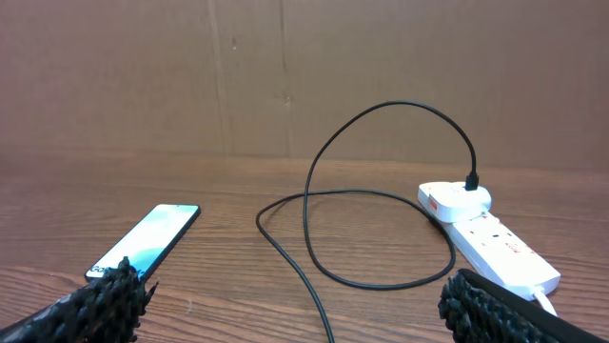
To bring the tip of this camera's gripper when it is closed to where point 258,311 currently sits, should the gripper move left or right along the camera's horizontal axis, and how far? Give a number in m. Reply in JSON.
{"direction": "left", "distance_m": 0.043}

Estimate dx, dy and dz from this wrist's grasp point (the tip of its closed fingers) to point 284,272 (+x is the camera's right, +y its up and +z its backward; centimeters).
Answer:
(-2.0, -8.2, -25.9)

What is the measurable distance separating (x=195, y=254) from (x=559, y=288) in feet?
1.334

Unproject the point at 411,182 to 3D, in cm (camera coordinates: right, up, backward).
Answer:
(18.9, -2.1, -53.0)

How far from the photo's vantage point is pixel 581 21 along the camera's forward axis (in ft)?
1.542

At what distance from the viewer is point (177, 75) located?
641 mm

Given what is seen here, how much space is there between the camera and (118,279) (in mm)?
81

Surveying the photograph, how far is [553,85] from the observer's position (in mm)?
509

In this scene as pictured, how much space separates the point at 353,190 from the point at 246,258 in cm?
22.2

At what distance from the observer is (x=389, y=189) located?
513mm

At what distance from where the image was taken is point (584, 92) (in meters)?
0.504

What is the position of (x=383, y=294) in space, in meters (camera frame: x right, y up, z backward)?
(0.085, -0.128, -0.317)

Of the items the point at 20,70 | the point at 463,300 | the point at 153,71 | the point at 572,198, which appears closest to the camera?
the point at 463,300

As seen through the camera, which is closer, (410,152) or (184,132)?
(410,152)

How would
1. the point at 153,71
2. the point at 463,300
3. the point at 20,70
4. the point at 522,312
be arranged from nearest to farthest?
the point at 522,312 < the point at 463,300 < the point at 153,71 < the point at 20,70

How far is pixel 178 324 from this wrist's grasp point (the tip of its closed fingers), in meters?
0.261

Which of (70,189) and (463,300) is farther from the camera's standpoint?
(70,189)

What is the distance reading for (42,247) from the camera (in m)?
0.415

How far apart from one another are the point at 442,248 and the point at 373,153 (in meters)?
0.274

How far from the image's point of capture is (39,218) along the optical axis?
48.1cm

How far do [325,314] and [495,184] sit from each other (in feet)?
1.269

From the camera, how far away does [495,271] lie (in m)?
0.309

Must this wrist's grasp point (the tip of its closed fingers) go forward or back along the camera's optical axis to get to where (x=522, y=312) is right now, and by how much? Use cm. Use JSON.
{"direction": "back", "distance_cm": 2.8}

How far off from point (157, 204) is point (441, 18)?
55.9 cm

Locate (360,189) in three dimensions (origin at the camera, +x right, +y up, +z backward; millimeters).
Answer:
(98, -32, -517)

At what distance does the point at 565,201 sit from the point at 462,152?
0.568 ft
